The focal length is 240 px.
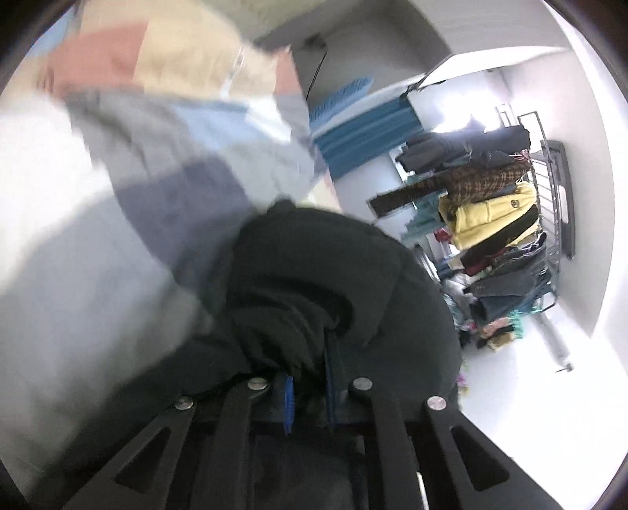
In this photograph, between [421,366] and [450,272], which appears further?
[450,272]

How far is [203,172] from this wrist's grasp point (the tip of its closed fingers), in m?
0.214

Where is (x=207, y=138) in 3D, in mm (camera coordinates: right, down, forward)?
(-134, -174, 255)

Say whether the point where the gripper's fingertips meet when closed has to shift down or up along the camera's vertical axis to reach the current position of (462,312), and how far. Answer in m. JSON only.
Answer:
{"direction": "down", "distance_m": 0.337}

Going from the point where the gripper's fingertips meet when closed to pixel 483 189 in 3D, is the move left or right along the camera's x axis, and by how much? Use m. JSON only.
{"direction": "right", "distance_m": 0.855}

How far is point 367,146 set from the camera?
5.760 ft

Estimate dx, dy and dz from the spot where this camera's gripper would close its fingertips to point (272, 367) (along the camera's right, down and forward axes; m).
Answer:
(-0.013, -0.001, -0.049)

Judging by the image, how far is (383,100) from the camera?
132.0cm

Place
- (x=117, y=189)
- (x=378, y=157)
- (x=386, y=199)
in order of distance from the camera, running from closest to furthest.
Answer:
(x=117, y=189), (x=386, y=199), (x=378, y=157)

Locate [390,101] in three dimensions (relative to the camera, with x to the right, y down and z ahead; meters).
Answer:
(0.641, -1.387, 1.496)

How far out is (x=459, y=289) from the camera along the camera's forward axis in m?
1.960

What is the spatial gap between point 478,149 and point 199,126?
1.481m

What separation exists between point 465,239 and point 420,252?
1.076 metres

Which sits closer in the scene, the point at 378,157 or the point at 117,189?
the point at 117,189

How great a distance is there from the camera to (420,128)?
5.190 ft

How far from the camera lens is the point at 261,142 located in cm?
40.9

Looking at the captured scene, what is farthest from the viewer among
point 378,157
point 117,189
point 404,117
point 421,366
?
point 378,157

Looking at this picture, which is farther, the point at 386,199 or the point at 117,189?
the point at 386,199

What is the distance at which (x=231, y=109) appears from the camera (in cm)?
35.5

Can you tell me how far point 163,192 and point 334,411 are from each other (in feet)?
0.682

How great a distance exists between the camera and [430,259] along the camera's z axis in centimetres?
227.7

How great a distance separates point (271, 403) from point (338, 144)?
204.5 cm

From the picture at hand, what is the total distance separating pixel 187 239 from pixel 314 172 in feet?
1.773

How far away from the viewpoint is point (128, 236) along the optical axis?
0.437 ft

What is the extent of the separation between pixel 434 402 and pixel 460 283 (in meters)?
2.435

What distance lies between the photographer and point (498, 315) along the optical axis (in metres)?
1.392

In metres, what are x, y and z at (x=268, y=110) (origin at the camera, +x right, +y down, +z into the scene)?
(-0.108, -0.414, 0.502)
